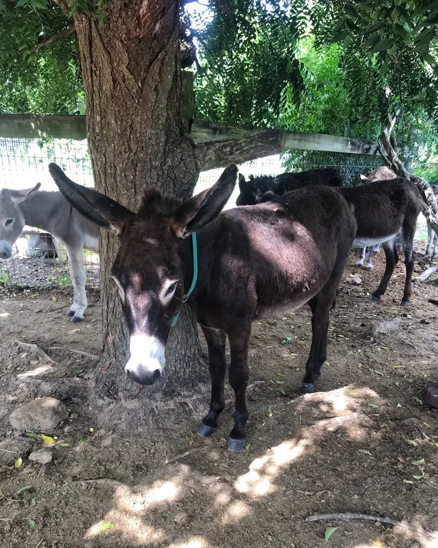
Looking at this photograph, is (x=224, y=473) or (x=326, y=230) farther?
(x=326, y=230)

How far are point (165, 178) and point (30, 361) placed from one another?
7.88 ft

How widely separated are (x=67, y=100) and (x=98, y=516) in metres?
4.80

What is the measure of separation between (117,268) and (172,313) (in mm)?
403

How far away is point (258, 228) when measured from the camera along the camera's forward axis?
2.93m

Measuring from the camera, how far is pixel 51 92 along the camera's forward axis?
15.5 feet

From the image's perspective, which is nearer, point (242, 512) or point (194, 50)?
point (242, 512)

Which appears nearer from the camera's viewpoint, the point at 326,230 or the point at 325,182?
the point at 326,230

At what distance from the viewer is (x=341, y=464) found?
8.57 ft

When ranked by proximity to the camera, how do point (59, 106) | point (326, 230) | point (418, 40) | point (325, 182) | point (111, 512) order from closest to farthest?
point (418, 40), point (111, 512), point (326, 230), point (59, 106), point (325, 182)

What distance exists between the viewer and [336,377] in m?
3.85

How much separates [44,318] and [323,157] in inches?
266

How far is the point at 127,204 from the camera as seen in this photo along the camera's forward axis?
2926mm

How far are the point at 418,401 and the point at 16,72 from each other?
208 inches

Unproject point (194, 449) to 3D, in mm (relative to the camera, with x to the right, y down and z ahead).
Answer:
(-186, 1340, 2795)

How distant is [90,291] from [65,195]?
4171 millimetres

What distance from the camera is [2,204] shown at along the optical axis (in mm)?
5109

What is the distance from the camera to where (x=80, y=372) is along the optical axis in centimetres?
359

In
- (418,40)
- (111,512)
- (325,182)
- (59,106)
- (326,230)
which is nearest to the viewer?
(418,40)

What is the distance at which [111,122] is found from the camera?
2770 millimetres

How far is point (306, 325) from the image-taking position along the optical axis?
516 centimetres

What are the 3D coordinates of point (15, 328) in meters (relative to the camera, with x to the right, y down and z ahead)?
(-2.61, 0.70, 4.69)

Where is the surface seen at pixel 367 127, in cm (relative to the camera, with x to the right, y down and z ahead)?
(330, -324, 813)
